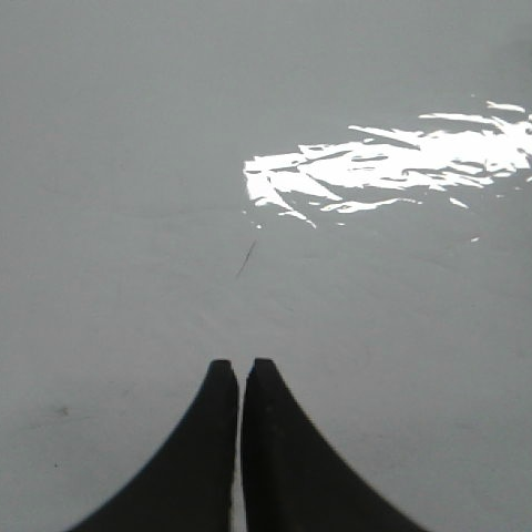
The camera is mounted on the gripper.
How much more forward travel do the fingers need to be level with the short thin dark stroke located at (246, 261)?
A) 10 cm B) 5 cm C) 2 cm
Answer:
A
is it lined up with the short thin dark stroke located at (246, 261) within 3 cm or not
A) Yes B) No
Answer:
A
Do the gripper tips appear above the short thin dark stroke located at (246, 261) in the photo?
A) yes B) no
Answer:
B
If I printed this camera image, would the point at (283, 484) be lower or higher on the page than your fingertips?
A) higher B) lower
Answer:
B
